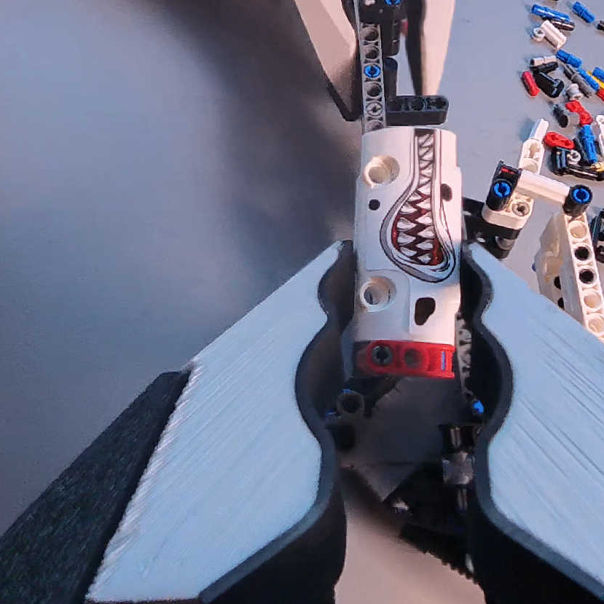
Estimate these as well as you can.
Can you tell me whether point (400, 162) or point (588, 422) is closer to the camera?
The nearer one is point (588, 422).
Does point (279, 130) fall at a range of less than 40 cm from the camera?
Yes.
Between point (463, 554) and point (81, 468), which is nearer the lens?
Point (81, 468) is nearer.
Estimate depth: point (393, 551).
19.4 cm or so.
Range to point (258, 189)?
It's about 25.7 cm away.
What's the length of the vector from point (588, 422) to point (279, 130)?
Straight line: 22.2 cm.
what is distance between point (258, 189) and point (400, 162)
11.8 cm or so.
